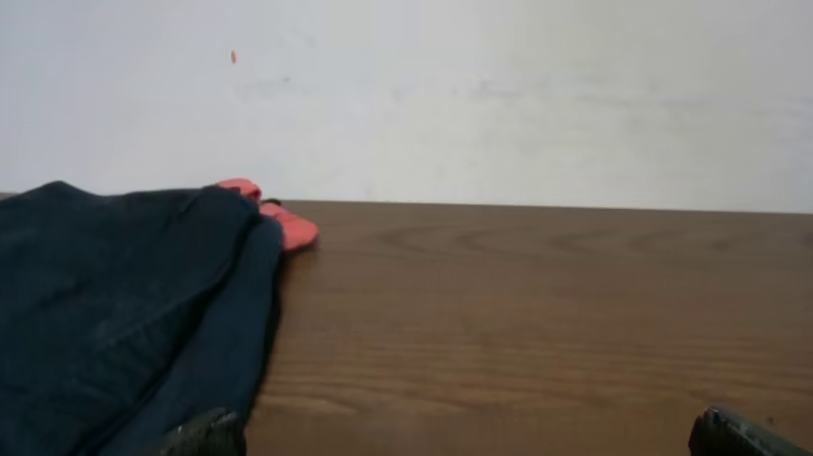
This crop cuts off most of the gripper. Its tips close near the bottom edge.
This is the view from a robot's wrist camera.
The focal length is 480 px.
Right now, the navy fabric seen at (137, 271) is 0.377 m from the gripper tips.
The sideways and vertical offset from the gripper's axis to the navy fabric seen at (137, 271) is 0.259 m left and 0.094 m down.
